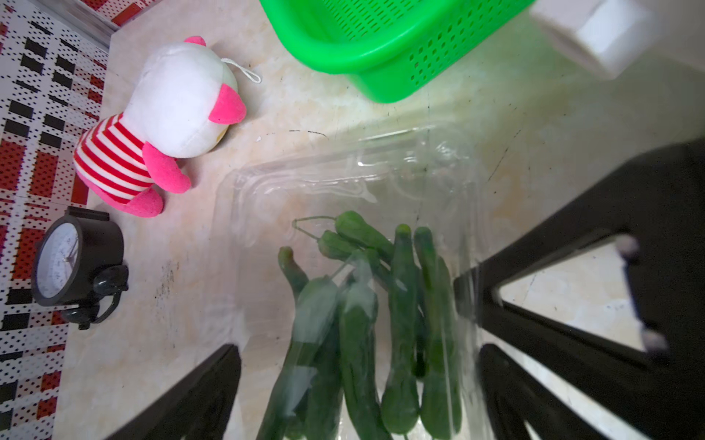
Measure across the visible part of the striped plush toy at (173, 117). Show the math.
Real span ≈ 19.4 cm
Edge pixels: (102, 199), (225, 58)
Span in pixels = √((225 - 102)² + (199 - 58)²) = 187 px
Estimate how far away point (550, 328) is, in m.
0.09
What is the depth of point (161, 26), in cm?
40.8
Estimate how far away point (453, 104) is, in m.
0.21
